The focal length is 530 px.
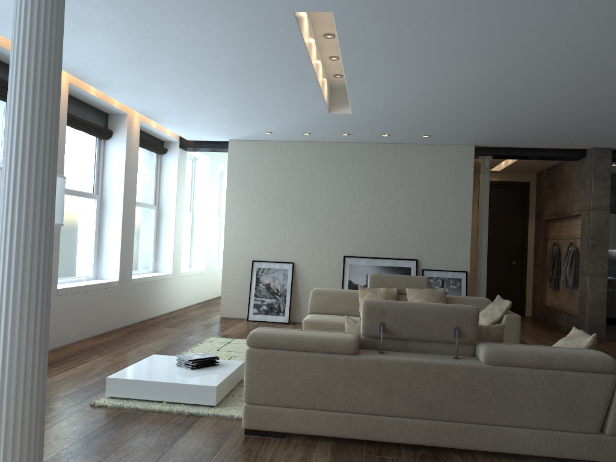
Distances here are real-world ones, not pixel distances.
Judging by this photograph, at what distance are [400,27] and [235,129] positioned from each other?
4.40m

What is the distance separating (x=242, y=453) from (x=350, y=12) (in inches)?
122

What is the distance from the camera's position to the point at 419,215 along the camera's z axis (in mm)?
8561

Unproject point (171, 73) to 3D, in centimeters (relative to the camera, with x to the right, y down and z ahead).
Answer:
(-140, -162, 550)

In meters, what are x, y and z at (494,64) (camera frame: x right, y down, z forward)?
(1.67, -1.50, 4.78)

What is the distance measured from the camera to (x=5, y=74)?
17.8 ft

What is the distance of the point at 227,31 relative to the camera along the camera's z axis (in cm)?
431

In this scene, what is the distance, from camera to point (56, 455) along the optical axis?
3.14 m

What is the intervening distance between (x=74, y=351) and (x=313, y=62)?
4.03 meters

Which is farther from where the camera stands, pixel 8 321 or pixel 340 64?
pixel 340 64

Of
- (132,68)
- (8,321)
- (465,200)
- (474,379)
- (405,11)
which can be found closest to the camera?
(8,321)

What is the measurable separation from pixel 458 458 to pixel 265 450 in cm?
122

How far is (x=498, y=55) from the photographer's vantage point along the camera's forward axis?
4.56 metres

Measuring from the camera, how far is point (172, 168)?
940 centimetres

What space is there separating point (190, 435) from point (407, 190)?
5.92 meters

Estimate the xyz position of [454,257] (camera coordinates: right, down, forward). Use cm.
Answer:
(233, 43, 847)

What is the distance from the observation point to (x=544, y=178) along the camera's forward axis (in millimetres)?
10645

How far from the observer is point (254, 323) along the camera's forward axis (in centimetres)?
851

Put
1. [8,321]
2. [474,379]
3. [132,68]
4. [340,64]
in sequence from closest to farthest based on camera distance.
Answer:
1. [8,321]
2. [474,379]
3. [132,68]
4. [340,64]

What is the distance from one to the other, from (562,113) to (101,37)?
512 centimetres

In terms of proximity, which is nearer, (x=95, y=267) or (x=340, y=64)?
(x=340, y=64)

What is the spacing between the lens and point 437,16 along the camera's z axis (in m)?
3.86

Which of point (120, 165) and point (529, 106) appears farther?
point (120, 165)
